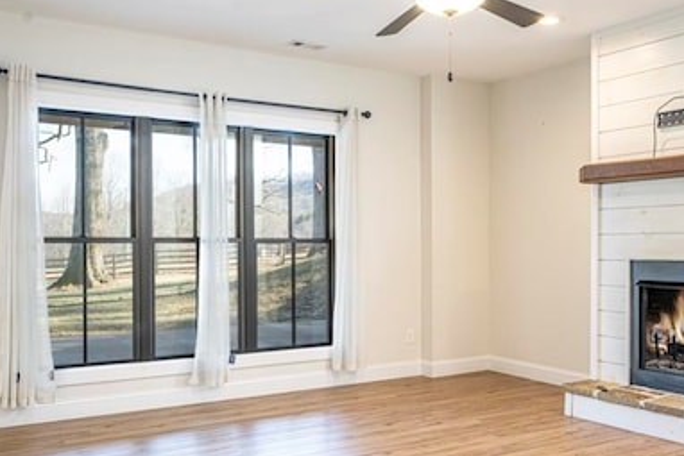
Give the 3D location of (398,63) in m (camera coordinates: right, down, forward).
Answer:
(0.49, -1.42, 6.02)

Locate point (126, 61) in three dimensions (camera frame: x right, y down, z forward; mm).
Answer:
(-1582, -1217, 5056)

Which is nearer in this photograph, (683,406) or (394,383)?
(683,406)

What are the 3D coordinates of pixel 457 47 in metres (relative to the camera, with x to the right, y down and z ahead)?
(0.92, -1.43, 5.53)

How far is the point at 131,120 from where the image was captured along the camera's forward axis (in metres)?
5.18

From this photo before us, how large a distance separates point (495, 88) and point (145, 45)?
336cm

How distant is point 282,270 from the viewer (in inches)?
231

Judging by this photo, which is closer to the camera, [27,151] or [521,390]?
[27,151]

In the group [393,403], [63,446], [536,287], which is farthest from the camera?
[536,287]

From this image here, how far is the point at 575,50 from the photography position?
564cm

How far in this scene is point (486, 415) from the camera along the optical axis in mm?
4901

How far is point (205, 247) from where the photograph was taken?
5.19 meters

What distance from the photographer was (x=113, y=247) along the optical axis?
5.10 meters

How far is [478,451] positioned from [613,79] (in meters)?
2.80

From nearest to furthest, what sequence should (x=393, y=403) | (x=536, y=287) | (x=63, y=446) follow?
(x=63, y=446) < (x=393, y=403) < (x=536, y=287)

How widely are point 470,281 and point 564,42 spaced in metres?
2.36

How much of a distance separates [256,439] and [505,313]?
3157 mm

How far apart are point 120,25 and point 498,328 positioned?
4295 mm

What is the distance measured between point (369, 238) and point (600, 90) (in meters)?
2.25

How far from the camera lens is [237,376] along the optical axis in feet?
18.0

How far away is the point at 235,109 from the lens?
5.50 meters

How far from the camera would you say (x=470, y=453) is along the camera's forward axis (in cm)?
402
